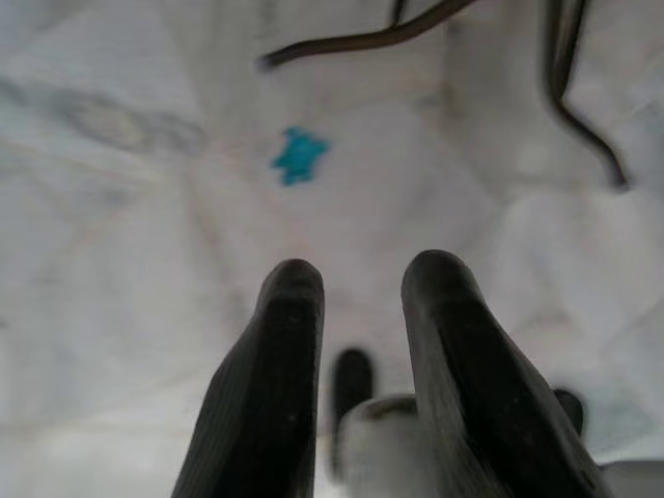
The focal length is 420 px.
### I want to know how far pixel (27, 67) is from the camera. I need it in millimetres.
761 mm

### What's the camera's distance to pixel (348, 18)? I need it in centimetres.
76.6 cm

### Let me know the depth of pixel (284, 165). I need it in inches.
26.6 in

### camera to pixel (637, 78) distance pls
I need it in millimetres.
781 mm

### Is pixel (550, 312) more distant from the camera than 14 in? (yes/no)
yes

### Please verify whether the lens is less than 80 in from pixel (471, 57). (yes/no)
yes

